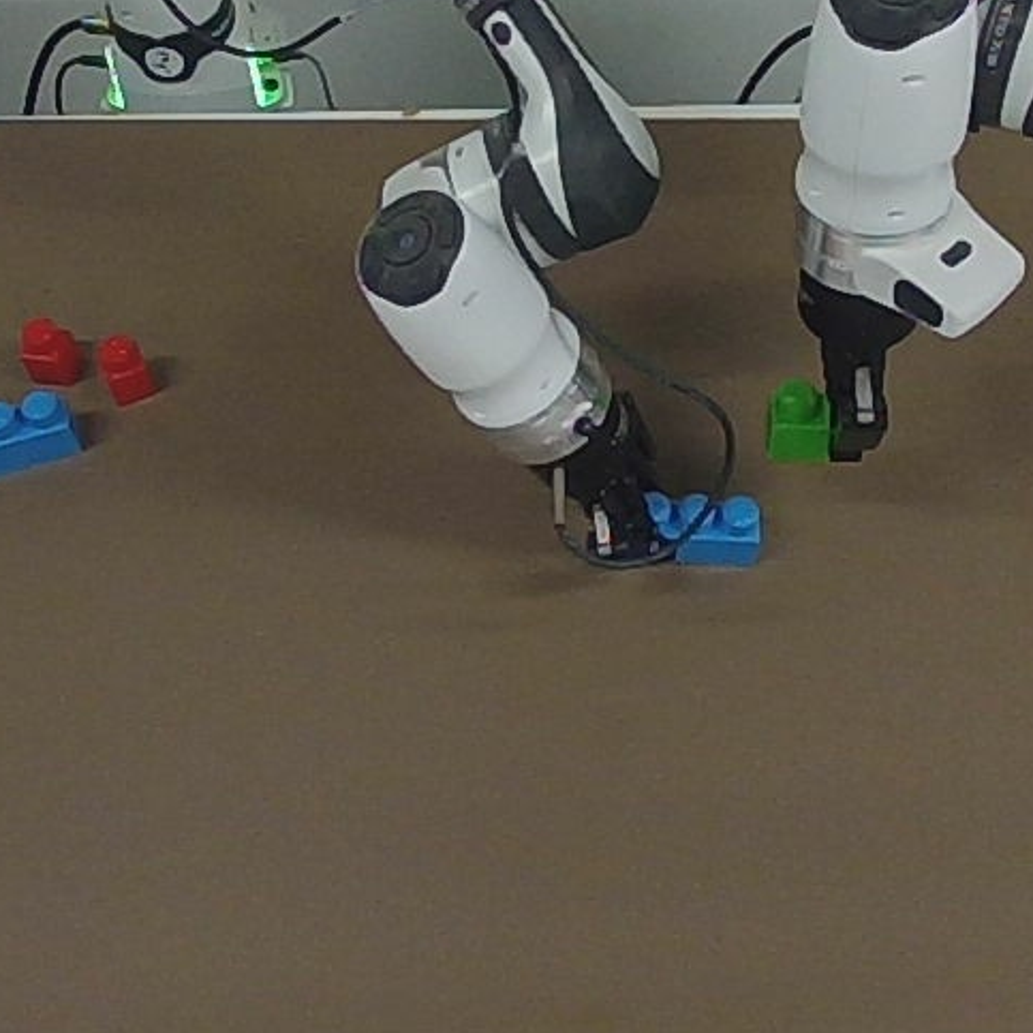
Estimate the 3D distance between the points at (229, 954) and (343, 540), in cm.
29.1
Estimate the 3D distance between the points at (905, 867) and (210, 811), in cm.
45.4
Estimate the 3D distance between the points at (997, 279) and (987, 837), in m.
0.386
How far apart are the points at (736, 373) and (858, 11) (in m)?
0.474
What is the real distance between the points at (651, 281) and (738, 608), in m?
0.312
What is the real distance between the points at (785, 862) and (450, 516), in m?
0.343
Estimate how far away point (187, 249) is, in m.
1.138
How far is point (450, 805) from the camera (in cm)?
86.7
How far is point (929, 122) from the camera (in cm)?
65.6
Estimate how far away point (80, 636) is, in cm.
92.6
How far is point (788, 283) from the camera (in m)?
1.133
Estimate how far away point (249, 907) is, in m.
0.829
